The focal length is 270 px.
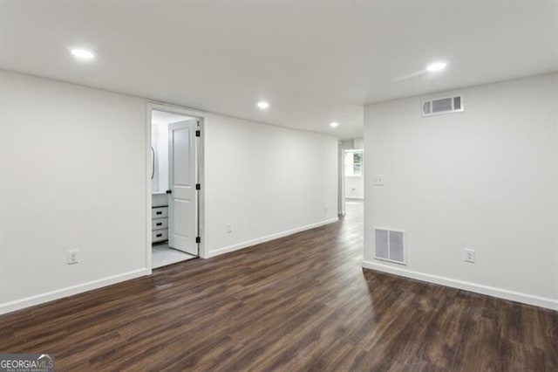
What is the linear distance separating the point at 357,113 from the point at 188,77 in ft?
9.33

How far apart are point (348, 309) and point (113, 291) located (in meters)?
2.61

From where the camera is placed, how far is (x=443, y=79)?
114 inches

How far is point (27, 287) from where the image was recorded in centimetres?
271

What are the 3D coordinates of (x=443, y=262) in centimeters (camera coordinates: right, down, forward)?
(199, 93, 331)

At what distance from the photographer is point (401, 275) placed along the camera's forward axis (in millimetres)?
3602

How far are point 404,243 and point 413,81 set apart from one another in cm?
199

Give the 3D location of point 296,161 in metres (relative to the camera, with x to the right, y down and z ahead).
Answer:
(0.40, -0.56, 6.13)

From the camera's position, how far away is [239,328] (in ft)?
7.80

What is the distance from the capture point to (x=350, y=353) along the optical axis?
2041mm

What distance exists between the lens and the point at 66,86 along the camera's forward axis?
9.66 ft

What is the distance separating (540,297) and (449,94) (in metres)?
2.33

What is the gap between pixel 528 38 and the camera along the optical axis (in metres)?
2.03

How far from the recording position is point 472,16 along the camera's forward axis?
173 centimetres

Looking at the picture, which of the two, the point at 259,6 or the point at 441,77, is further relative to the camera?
the point at 441,77

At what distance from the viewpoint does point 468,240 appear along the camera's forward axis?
124 inches

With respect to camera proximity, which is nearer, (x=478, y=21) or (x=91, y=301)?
(x=478, y=21)

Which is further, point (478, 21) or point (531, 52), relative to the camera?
point (531, 52)

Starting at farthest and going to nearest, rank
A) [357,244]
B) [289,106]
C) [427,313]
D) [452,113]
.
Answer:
[357,244] > [289,106] > [452,113] > [427,313]

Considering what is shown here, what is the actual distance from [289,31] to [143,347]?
2.59 m

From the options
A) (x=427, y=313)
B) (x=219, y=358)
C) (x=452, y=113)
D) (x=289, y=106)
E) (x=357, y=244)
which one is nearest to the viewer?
(x=219, y=358)

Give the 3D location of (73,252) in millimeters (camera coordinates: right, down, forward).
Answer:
(-2258, 733, 3004)

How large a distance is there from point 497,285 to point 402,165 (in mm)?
1670
